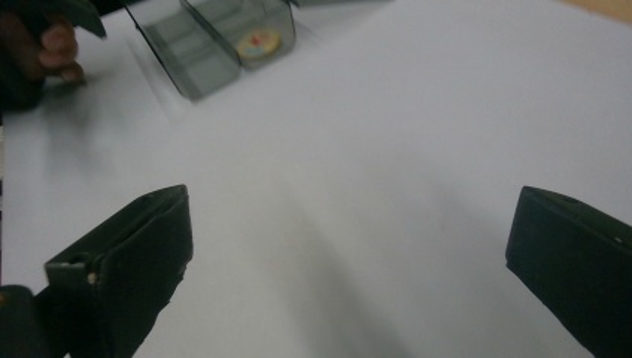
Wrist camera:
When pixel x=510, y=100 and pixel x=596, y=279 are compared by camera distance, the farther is pixel x=510, y=100.
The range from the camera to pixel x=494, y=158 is twenty-one centimetres.
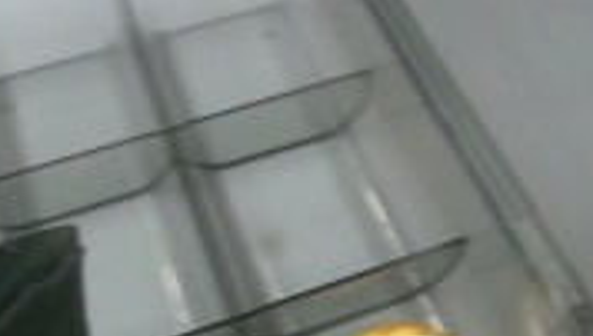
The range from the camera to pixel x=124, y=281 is twenty centimetres.
